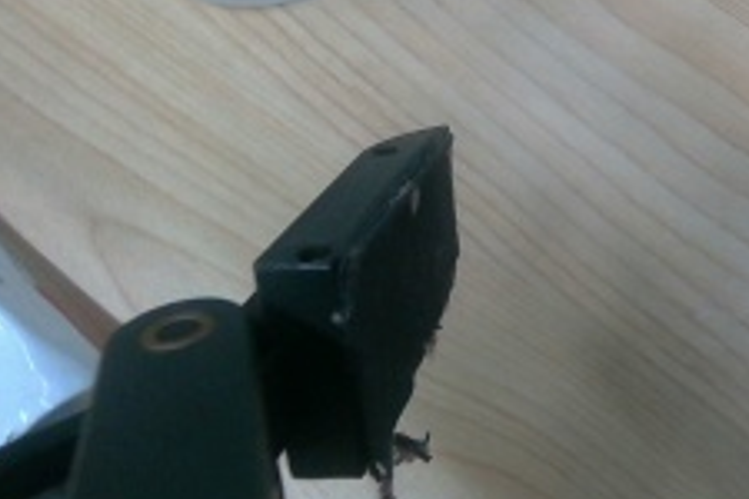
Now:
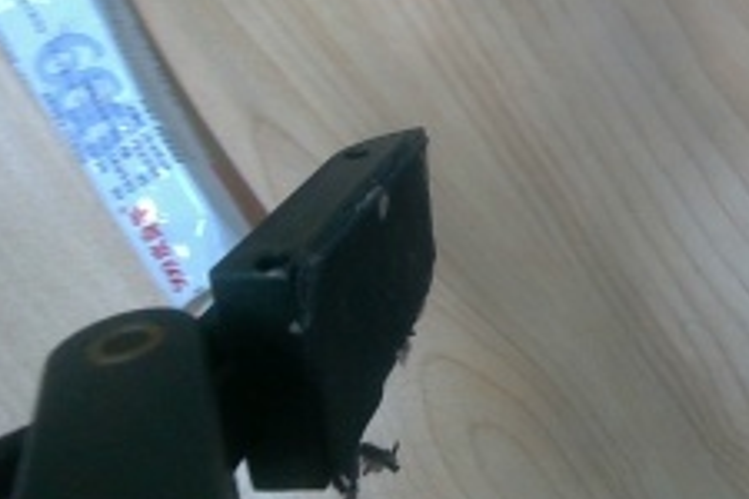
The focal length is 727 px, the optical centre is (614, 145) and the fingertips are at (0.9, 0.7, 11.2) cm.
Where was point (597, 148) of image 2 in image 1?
[522, 137]
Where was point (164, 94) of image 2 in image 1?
out of view
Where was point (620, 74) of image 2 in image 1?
[525, 50]
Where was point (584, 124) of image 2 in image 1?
[498, 116]
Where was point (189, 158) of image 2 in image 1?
out of view
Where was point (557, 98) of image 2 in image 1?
[456, 96]
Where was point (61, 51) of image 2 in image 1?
out of view
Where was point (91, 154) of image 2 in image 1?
out of view
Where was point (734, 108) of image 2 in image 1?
[670, 49]
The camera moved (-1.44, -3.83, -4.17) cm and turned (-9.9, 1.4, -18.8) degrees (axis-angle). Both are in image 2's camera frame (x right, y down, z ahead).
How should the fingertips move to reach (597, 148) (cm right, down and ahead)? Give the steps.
Match in image 1: (522, 137)
Lens distortion: small
Corrected for the turn = (522, 137) rotated by (9.9, -1.4, 18.8) degrees = (531, -21)
Parallax in y = -21 − 148 = -169 px
Pixels from centre = -21 − 145 = -166 px
Depth = (focal length × move down − pixels from centre × move ahead) ÷ parallax = (727 × (-3.83) − (-166) × (-4.17)) ÷ (-169) = (-2784.41 − 692.22) ÷ (-169) = -3476.63 ÷ (-169) = 20.6 cm
Right of the camera = (x − centre x) × depth ÷ focal length = (597 − 614) × 20.6 ÷ 727 = -0.5 cm
Down from the camera = (y − centre y) × depth ÷ focal length = (148 − 145) × 20.6 ÷ 727 = 0.1 cm
Offset = (right, down, depth) − fingertips = (-0.5, 0.1, 20.6) − (0.9, 0.7, 11.2) = (-1.4, -0.6, 9.4) cm
If I closed now, would that point be between the fingertips? no
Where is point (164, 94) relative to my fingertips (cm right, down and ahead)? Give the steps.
Match in image 1: out of view, so can't triangulate
Estimated depth ≈ 17.5 cm
Right of the camera = (x − centre x) × depth ÷ focal length = (164 − 614) × 17.5 ÷ 727 = -10.8 cm
Down from the camera = (y − centre y) × depth ÷ focal length = (94 − 145) × 17.5 ÷ 727 = -1.2 cm
Offset = (right, down, depth) − fingertips = (-10.8, -1.2, 17.5) − (0.9, 0.7, 11.2) = (-11.7, -1.9, 6.3) cm
If I closed now, would that point be between the fingertips? no
